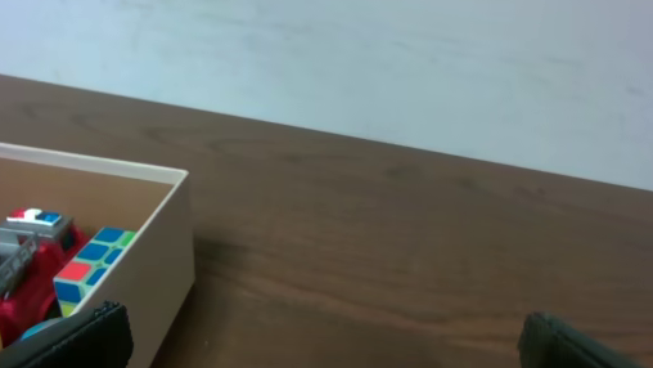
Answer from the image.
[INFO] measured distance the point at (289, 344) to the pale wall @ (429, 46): 16 inches
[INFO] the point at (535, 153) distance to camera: 23 inches
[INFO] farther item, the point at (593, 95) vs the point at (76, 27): the point at (76, 27)
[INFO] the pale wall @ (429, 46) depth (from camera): 21 inches
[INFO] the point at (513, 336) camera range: 13 inches
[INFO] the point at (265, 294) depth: 13 inches
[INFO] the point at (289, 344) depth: 12 inches
